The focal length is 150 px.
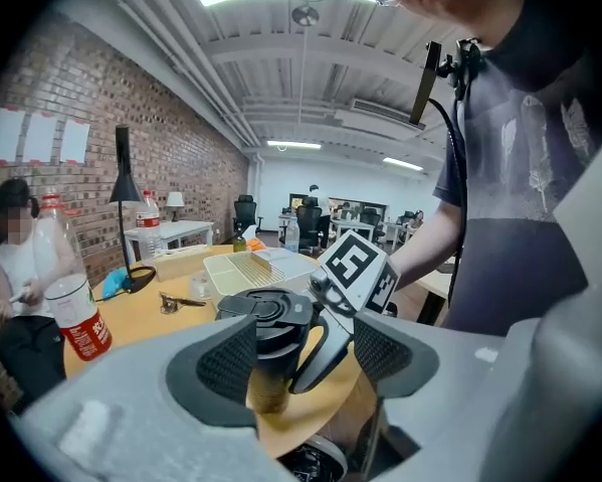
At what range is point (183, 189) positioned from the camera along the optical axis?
170.7 centimetres

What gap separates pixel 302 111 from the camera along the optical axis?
2141mm

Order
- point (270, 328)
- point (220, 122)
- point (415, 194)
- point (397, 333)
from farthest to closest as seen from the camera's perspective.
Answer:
point (415, 194)
point (220, 122)
point (270, 328)
point (397, 333)

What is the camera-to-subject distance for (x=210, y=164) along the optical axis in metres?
2.29

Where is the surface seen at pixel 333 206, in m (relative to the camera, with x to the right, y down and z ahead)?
(0.993, -1.061, 4.578)

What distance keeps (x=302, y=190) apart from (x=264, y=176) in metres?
1.20

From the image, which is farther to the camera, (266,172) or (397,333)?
(266,172)

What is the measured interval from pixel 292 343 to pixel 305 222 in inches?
97.17

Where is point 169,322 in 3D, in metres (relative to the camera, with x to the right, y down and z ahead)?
(-0.322, 0.199, 0.276)

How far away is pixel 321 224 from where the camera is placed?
3361mm

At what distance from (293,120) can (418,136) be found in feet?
9.04

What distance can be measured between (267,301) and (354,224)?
2954 mm

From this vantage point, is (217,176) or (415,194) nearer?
(217,176)

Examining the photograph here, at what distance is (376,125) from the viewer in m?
2.08

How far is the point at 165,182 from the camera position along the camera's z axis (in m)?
1.35

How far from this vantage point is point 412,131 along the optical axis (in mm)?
1932

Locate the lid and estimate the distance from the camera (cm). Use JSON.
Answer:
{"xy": [265, 311], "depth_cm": 12.7}

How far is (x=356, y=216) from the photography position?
10.668ft
